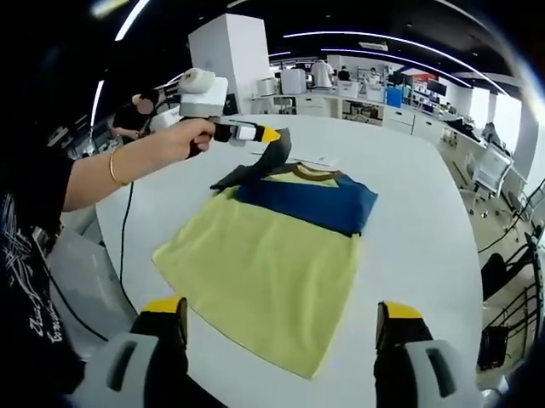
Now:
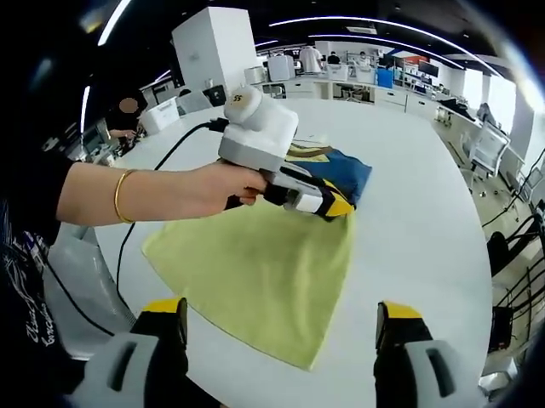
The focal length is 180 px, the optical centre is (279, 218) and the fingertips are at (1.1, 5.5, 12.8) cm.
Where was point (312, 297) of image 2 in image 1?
[316, 311]
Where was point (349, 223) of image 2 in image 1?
[354, 248]
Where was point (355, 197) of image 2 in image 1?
[360, 224]
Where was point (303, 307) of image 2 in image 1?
[308, 320]
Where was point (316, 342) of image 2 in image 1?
[319, 353]
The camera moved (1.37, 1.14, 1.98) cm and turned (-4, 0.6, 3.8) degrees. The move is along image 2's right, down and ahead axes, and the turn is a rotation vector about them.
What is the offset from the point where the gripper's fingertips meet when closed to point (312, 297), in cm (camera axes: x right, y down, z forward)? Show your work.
In image 1: (316, 311)
Lens distortion: too large to triangulate
Depth ≈ 20.1 cm
Right of the camera ≈ 3.9 cm
Down from the camera ≈ 9.6 cm
From the fingertips = (right, down, depth) - fingertips = (3.9, 9.6, 20.1) - (1.1, 5.5, 12.8) = (2.8, 4.1, 7.3) cm
Between the fingers? no
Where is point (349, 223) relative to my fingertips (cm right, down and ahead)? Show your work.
In image 1: (354, 248)
Lens distortion: small
Corrected for the turn = (354, 248) rotated by (4, -0.6, -3.8) degrees = (353, 230)
Shift in y = 230 - 223 = 7 px, too small to triangulate
Depth ≈ 25.8 cm
Right of the camera ≈ 10.6 cm
Down from the camera ≈ 0.7 cm
From the fingertips = (right, down, depth) - fingertips = (10.6, 0.7, 25.8) - (1.1, 5.5, 12.8) = (9.5, -4.8, 13.0) cm
Between the fingers? no
